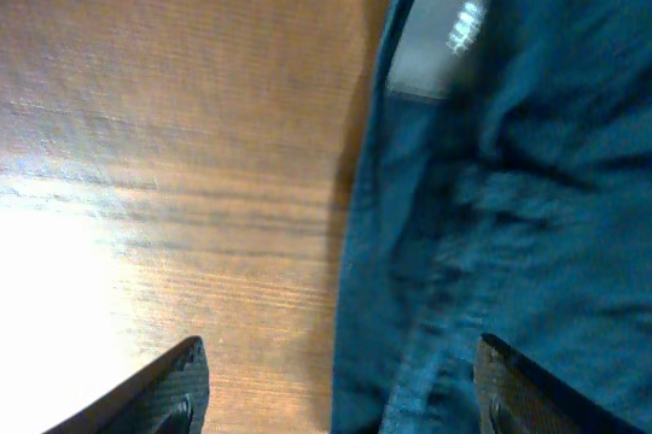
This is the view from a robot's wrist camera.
I can touch the fabric seen at <540, 234> with my fingertips by moving 0.072 m to the right, 0.005 m up and 0.054 m forward.
